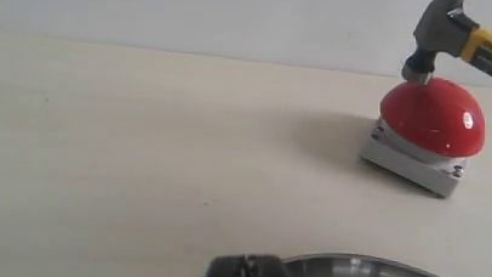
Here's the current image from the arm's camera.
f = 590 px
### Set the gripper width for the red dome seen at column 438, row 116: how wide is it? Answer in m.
I'd estimate 0.084m.

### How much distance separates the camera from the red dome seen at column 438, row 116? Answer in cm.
48.3cm, roughly.

